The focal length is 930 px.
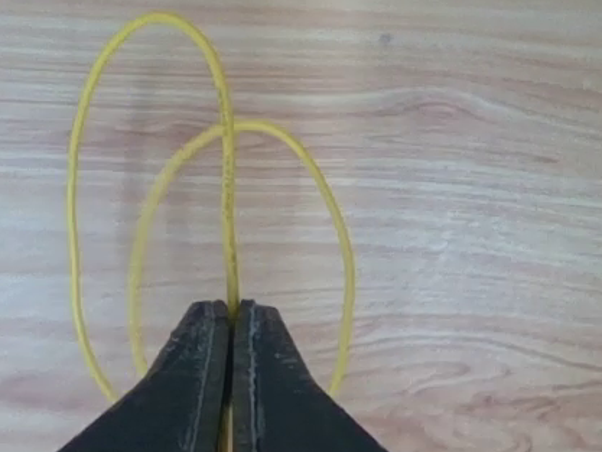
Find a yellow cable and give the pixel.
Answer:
(71,195)

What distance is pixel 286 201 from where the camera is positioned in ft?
0.84

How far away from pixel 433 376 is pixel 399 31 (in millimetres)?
96

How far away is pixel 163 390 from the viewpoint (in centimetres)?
10.0

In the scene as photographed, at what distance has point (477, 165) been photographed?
0.25 meters

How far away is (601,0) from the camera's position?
0.24 metres

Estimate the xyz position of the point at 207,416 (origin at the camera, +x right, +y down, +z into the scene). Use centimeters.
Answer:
(-1.0, 1.9, 9.3)

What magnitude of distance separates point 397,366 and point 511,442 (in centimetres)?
4.0

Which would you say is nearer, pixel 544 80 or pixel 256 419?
pixel 256 419

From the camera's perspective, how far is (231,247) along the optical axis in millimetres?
255

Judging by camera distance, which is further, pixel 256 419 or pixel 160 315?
pixel 160 315

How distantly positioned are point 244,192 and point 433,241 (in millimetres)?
53

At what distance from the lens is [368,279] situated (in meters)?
0.26

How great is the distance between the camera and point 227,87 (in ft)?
0.80

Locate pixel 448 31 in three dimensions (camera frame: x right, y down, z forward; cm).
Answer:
(3.8, -5.1, 24.5)

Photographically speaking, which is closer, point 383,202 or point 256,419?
point 256,419

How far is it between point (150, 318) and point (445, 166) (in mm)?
92

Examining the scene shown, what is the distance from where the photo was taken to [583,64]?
0.813 ft
